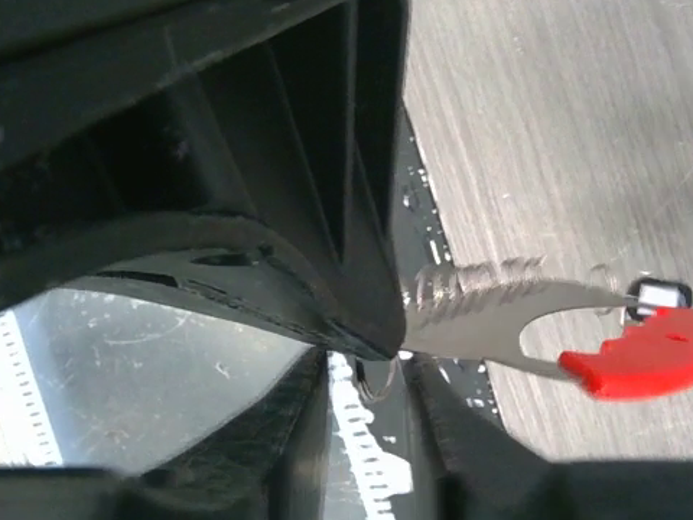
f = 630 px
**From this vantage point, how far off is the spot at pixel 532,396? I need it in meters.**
That's 0.416m.

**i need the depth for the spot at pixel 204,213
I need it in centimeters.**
6.5cm.

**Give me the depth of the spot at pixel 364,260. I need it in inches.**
Close to 4.9in.

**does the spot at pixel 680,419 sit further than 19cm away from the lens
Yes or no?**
Yes

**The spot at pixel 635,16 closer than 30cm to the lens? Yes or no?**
No

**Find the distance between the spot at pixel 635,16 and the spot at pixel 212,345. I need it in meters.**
0.393m or so.

